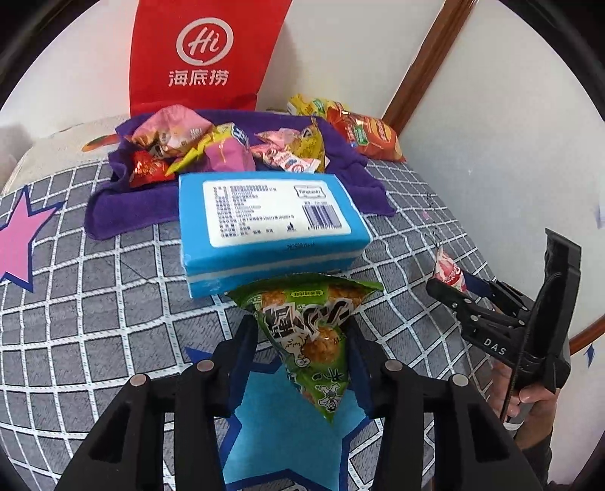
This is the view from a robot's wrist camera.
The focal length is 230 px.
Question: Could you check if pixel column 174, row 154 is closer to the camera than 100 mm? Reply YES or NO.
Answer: NO.

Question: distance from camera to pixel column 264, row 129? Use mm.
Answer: 341 mm.

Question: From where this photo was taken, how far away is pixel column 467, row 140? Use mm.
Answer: 439 mm.

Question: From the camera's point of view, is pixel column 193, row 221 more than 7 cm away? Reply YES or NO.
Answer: YES.

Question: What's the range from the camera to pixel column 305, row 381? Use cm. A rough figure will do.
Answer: 10 cm.

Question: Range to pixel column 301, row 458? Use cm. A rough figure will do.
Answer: 12 cm.

